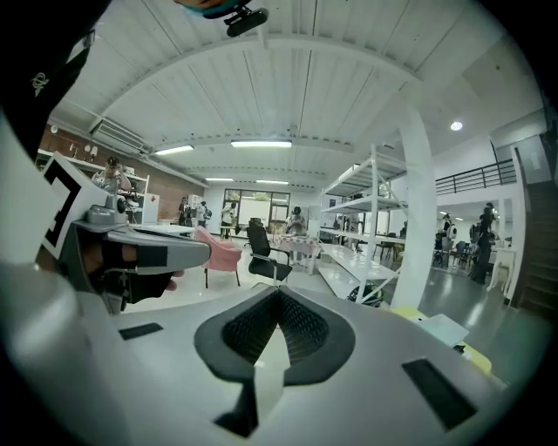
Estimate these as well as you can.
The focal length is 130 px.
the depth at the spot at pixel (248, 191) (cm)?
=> 482 cm
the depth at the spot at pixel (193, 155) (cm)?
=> 344 cm
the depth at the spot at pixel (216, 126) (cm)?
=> 220 cm
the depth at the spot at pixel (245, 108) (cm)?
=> 174 cm
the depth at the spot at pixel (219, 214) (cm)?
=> 488 cm
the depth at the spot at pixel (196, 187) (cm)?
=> 533 cm
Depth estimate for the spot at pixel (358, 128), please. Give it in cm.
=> 185 cm
